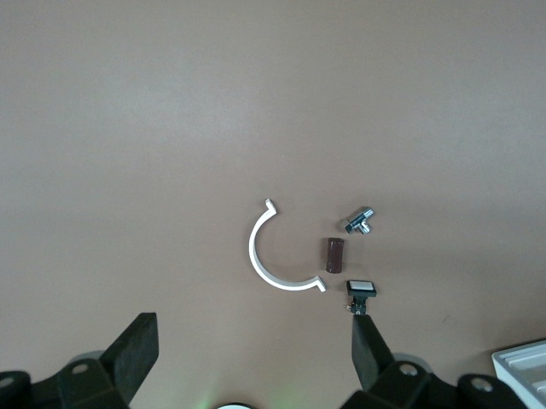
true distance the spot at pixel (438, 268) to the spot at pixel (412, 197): 147 millimeters
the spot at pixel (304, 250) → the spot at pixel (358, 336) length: 487 millimeters
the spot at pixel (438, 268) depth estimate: 616 millimeters
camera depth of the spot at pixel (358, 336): 140 millimeters
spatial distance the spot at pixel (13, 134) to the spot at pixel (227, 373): 628 millimeters
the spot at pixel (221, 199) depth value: 618 millimeters
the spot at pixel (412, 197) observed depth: 596 millimeters
